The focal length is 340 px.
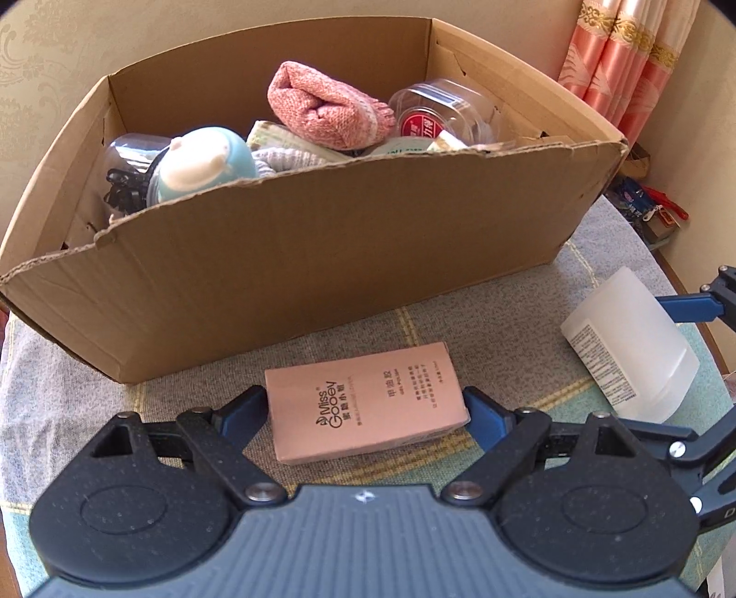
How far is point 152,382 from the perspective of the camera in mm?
160

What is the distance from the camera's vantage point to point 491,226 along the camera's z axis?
0.14 m

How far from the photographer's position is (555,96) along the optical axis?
0.15m

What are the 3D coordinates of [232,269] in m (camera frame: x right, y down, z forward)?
(-0.044, -0.013, 0.108)

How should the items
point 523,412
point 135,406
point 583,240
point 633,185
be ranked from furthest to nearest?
point 633,185 → point 583,240 → point 135,406 → point 523,412

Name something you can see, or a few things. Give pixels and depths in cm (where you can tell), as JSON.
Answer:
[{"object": "pink knitted sock", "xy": [321, 110], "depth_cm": 15.4}, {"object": "cardboard box", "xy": [321, 257], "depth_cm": 11.9}, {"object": "clear plastic jar", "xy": [441, 115]}]

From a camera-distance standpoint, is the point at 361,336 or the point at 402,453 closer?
the point at 402,453

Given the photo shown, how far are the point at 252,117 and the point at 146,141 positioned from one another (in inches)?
5.15

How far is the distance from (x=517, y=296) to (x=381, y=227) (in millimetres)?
122

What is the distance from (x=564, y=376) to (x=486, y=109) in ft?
0.61

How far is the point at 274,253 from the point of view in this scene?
0.11 meters

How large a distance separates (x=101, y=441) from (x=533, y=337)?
8.08 inches

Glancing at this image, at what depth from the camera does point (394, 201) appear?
0.11 m

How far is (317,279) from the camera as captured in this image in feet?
0.43

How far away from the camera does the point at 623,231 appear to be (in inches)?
9.44

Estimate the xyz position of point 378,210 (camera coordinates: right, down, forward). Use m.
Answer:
(0.005, -0.032, 0.107)

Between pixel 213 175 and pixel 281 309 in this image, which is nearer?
pixel 213 175

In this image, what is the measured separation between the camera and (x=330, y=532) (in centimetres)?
4.6
